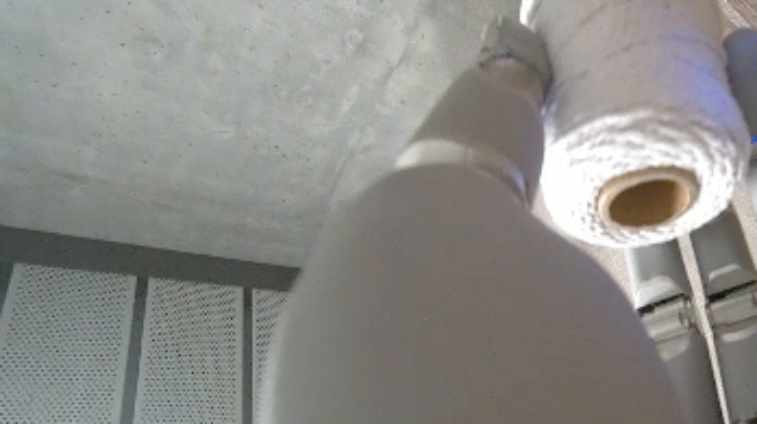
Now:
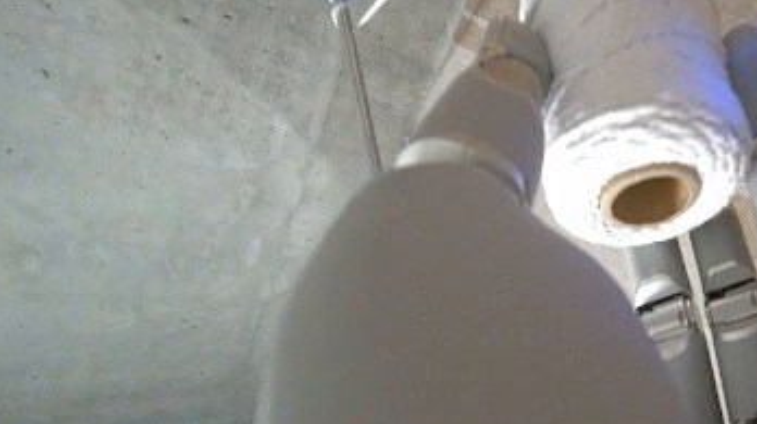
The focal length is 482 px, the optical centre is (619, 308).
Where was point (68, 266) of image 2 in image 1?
[185, 65]
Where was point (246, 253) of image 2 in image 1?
[342, 98]
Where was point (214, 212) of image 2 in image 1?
[320, 48]
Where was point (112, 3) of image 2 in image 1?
out of view
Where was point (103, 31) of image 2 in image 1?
out of view
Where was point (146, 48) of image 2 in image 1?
out of view
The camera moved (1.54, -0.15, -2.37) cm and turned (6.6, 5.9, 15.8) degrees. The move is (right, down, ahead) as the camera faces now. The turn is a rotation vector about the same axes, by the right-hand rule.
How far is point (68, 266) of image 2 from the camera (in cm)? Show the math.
In image 1: (185, 65)
Lens distortion: small, but non-square pixels can throw off triangulation
Estimated depth ≈ 81.5 cm
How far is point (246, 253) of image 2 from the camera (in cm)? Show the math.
In image 1: (342, 98)
Lens distortion: small, but non-square pixels can throw off triangulation
Estimated depth ≈ 97.3 cm
